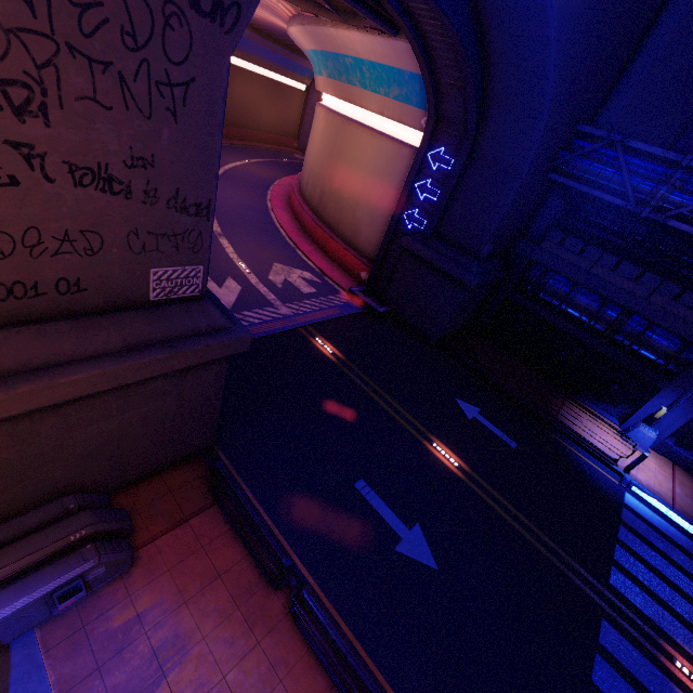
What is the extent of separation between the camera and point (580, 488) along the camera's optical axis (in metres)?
13.0

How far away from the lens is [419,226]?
17.5 metres

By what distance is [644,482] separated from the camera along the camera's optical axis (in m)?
14.2

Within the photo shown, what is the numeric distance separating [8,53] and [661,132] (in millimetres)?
22410

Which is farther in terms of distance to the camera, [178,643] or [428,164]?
[428,164]

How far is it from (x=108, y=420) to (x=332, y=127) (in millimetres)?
22979

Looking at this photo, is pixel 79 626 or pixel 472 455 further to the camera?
pixel 472 455

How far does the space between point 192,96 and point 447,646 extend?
1114 centimetres

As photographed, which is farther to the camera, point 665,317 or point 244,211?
point 244,211

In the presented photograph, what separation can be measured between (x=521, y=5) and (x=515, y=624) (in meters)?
15.9

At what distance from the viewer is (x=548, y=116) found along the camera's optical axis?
1234cm

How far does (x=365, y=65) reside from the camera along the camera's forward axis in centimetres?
1731

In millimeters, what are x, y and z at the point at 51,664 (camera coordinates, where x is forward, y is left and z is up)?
(5457, 4647, -5005)

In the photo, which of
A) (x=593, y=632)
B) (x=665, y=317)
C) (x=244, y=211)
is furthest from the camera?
(x=244, y=211)

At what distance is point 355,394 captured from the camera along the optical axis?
1313 cm

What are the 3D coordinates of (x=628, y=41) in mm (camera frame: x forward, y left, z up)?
(13250, -10786, 11656)

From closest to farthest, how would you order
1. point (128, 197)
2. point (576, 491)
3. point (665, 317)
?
point (128, 197) < point (576, 491) < point (665, 317)

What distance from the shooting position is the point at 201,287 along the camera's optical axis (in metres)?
6.56

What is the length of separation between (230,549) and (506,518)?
27.0 feet

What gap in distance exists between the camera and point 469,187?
15.6 metres

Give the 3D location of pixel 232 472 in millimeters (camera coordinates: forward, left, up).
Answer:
(9117, 3006, -3319)

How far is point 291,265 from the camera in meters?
20.4

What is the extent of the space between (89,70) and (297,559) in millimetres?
9116
